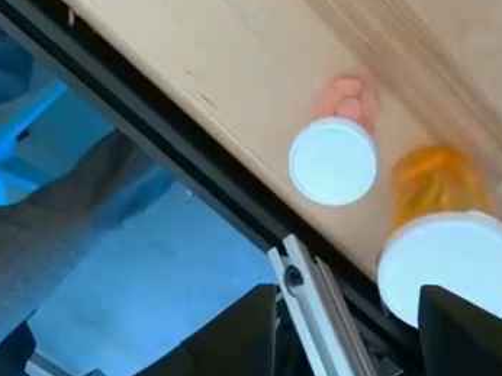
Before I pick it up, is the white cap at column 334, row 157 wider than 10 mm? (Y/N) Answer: Y
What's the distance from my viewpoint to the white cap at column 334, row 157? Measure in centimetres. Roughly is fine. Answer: 14 cm
